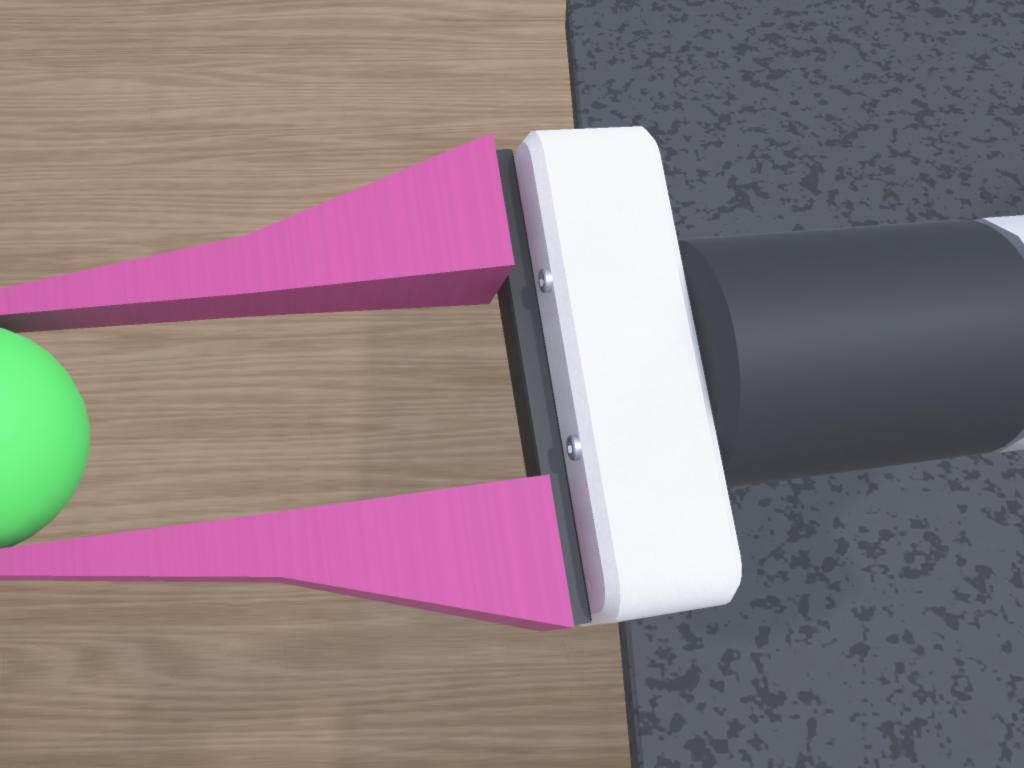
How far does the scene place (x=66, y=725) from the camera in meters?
1.063

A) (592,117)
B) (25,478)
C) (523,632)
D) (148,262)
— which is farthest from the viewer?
(523,632)

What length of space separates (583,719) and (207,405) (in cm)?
57.8

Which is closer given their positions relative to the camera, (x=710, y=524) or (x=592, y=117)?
(x=710, y=524)

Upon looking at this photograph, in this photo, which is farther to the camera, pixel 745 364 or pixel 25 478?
pixel 745 364

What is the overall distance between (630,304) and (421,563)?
0.064 m

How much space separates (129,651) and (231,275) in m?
1.006

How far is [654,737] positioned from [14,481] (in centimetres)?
31.5

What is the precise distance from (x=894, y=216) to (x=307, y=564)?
50.2 cm

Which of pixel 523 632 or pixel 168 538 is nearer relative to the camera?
pixel 168 538

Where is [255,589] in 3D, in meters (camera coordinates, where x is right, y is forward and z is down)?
(-0.273, 1.150, 0.218)

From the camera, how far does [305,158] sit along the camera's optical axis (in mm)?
1555

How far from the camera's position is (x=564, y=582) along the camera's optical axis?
0.203 meters

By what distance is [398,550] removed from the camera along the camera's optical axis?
0.200 meters

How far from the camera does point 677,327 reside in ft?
0.702

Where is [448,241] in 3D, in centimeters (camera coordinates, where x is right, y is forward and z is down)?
(-1.3, 21.6, -2.8)

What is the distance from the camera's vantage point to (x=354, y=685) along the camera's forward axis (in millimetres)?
1087

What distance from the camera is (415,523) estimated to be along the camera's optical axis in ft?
0.662

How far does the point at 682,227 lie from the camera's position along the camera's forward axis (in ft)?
1.992

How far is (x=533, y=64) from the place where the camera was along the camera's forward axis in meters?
1.683

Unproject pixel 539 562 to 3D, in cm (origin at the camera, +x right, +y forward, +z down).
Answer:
(0.5, 20.3, 3.3)

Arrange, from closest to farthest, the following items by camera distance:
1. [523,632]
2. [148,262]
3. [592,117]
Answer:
1. [148,262]
2. [592,117]
3. [523,632]
